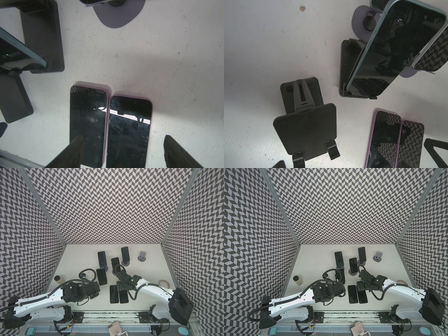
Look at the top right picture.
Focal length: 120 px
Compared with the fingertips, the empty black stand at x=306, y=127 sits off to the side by 1.5 in left.
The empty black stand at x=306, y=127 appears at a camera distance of 5.7 in.
